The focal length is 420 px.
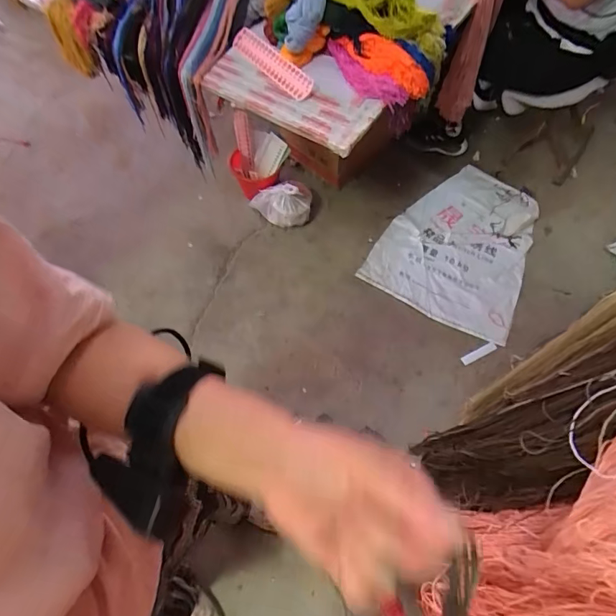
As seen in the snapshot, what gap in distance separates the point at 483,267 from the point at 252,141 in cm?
99.7

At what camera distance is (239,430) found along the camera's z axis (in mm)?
252

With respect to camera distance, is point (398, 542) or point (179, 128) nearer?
point (398, 542)

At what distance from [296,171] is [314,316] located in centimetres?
69.3

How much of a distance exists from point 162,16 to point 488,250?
4.011 ft

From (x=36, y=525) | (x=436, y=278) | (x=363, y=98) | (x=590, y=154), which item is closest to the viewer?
(x=36, y=525)

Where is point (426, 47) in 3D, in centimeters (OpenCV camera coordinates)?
(28.5, -63.1, 101.1)

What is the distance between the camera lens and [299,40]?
41.30 inches

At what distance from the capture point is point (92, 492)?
30.8cm

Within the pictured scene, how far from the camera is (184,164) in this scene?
66.52 inches

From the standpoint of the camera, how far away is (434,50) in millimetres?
1017

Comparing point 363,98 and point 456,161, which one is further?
point 456,161

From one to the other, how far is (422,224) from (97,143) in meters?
1.47

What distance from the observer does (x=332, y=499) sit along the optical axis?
0.705ft

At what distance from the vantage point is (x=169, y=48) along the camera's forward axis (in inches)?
44.22

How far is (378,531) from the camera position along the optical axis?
0.20m

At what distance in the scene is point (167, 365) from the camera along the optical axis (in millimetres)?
281

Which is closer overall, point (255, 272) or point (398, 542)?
point (398, 542)

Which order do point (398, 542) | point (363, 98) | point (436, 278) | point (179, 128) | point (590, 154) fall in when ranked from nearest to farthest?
point (398, 542) → point (363, 98) → point (179, 128) → point (436, 278) → point (590, 154)

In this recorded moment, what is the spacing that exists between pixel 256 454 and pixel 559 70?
139.6 cm

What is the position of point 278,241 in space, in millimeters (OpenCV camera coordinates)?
(-114, -254, 1601)

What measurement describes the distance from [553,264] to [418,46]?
82.1 cm

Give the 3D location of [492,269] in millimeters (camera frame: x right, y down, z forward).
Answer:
(628, -131, 1425)
